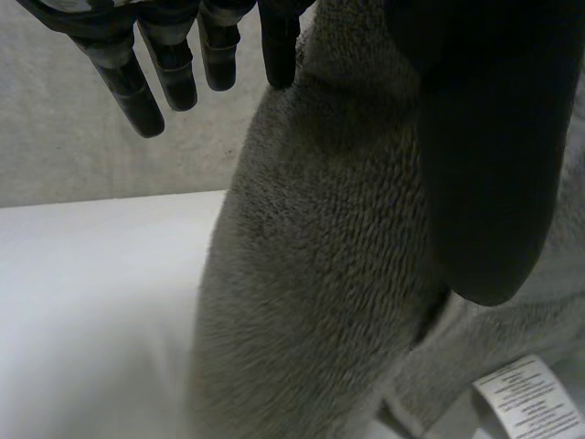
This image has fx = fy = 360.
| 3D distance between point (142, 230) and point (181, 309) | 210 millimetres. |
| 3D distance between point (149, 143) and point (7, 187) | 218 millimetres. |
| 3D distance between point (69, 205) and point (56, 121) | 131 millimetres. |
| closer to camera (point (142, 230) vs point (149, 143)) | Point (142, 230). |
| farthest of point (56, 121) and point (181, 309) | Point (56, 121). |
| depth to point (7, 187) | 534 millimetres. |
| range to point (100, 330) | 279 millimetres. |
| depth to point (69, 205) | 572 millimetres. |
